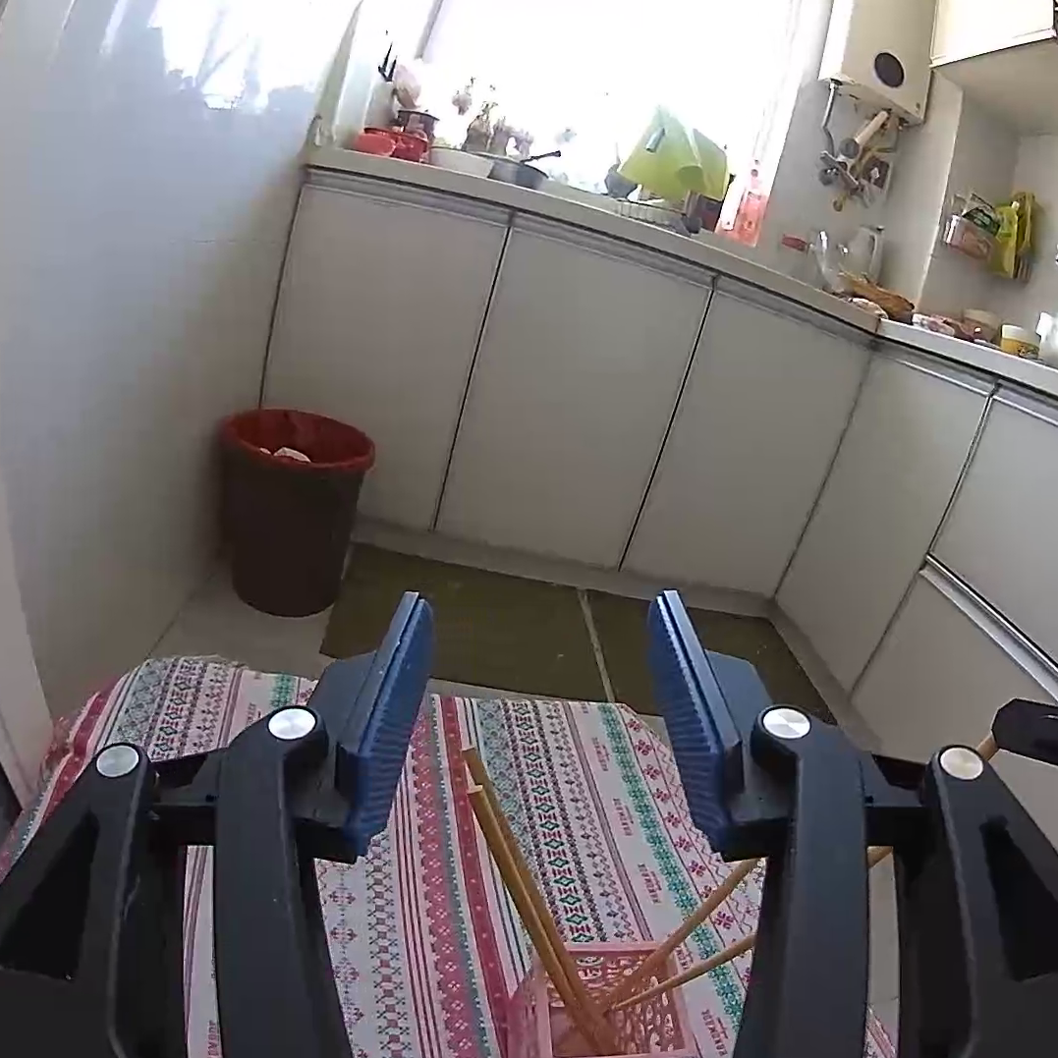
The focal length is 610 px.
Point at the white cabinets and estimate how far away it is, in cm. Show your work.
Location: (566, 397)
Endpoints: (533, 551), (612, 254)
Span in pixels = √((612 - 533)² + (551 - 254)²) = 307 px
Physical span ≈ 61.4 cm
Depth = focal length · physical span / span in pixels = 610 · 61.4 / 307 = 122.0 cm
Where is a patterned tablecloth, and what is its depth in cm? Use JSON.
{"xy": [448, 840], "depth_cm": 38.2}
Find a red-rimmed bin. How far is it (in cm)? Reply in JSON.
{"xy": [296, 525], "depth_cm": 89.4}
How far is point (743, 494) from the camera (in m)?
1.244
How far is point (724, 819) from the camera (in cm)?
6.5
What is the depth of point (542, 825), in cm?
41.6
